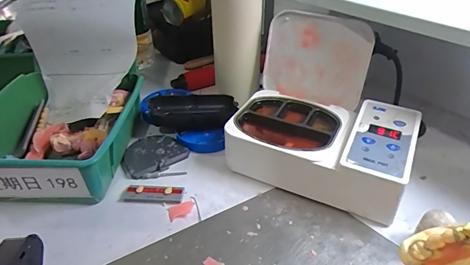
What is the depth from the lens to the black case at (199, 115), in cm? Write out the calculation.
Edges: (149, 113), (238, 110)
Real size across the view ≈ 11.8 cm
Size in pixels = sqrt((238 - 149)^2 + (113 - 110)^2) = 89 px
Focal length ≈ 350 px
Depth = focal length * real size / size in pixels = 350 * 11.8 / 89 = 46.4 cm
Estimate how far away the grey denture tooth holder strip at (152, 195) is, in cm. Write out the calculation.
Edges: (122, 192), (183, 195)
Real size across the view ≈ 6.4 cm
Size in pixels = sqrt((183 - 122)^2 + (195 - 192)^2) = 61 px
Depth = focal length * real size / size in pixels = 350 * 6.4 / 61 = 36.7 cm
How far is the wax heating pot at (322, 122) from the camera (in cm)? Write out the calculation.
Edges: (229, 119), (408, 181)
Real size across the view ≈ 20.7 cm
Size in pixels = sqrt((408 - 229)^2 + (181 - 119)^2) = 189 px
Depth = focal length * real size / size in pixels = 350 * 20.7 / 189 = 38.3 cm
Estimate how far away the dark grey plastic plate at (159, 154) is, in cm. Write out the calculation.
Edges: (125, 173), (175, 139)
Real size across the view ≈ 7.3 cm
Size in pixels = sqrt((175 - 125)^2 + (173 - 139)^2) = 60 px
Depth = focal length * real size / size in pixels = 350 * 7.3 / 60 = 42.6 cm
